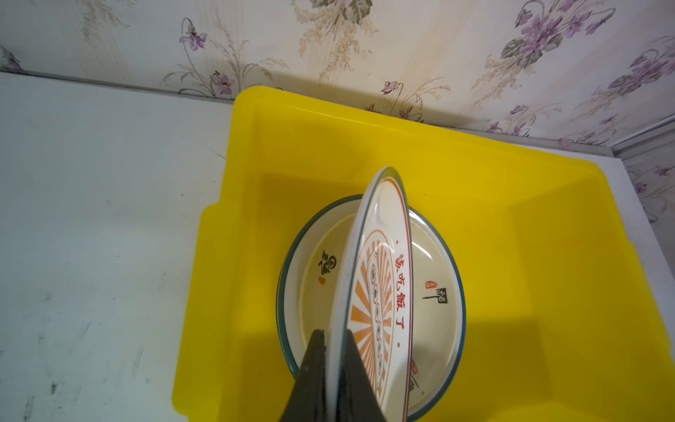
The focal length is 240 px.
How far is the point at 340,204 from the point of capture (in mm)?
222

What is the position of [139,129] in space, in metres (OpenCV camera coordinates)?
(-0.181, -0.068, 0.220)

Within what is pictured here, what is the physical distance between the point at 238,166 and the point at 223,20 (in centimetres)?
16.2

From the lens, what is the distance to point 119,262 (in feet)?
0.61

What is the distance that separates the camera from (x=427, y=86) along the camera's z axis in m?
0.31

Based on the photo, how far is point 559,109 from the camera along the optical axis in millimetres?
383

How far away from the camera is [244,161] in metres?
0.14

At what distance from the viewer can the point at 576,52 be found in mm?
293

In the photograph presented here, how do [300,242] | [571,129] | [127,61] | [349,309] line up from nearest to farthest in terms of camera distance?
[349,309] → [300,242] → [127,61] → [571,129]

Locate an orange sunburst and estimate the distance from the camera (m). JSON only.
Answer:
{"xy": [380, 288], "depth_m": 0.173}

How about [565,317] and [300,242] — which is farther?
[565,317]

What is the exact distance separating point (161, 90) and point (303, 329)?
0.888ft

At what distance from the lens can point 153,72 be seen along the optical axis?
0.24 meters

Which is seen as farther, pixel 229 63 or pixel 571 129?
pixel 571 129

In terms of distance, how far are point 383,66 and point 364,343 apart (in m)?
0.27

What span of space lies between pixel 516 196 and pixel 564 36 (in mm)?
178

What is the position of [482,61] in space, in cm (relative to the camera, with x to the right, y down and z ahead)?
(18.2, -16.8, 28.7)

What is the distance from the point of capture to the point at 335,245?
0.21m
